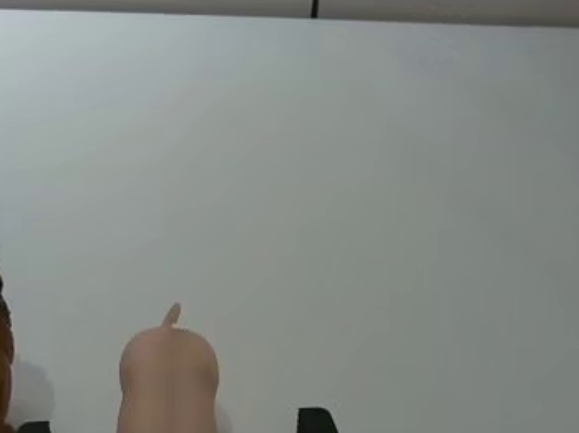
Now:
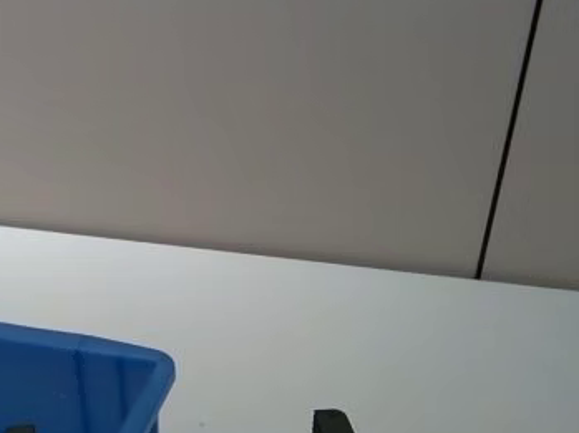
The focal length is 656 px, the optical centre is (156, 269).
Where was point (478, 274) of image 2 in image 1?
[314, 12]
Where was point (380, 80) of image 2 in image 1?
out of view
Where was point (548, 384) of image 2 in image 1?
[364, 111]
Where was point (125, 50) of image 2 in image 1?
out of view
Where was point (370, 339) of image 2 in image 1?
[183, 82]
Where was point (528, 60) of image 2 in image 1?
out of view
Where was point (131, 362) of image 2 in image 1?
out of view
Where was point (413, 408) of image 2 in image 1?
[217, 145]
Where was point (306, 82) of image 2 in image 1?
out of view
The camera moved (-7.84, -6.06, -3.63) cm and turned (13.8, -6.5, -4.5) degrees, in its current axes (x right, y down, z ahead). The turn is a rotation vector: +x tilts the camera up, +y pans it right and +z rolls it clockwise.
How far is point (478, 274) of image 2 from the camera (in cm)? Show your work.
Match in image 1: (314, 12)
Lens distortion: small
Without the rotation = (314, 12) rotated by (-13.8, 6.5, 4.5) degrees = (397, 191)
Shift in y = 191 - 274 = -83 px
Pixels from centre = 191 - 269 = -78 px
Depth = (focal length * move down - pixels from centre * move ahead) / shift = (656 * (-6.06) - (-78) * (-3.63)) / (-83) = (-3975.36 - 283.14) / (-83) = -4258.5 / (-83) = 51.3 cm
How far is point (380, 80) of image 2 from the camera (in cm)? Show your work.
Match in image 1: out of view, so can't triangulate
Estimated depth ≈ 46.6 cm
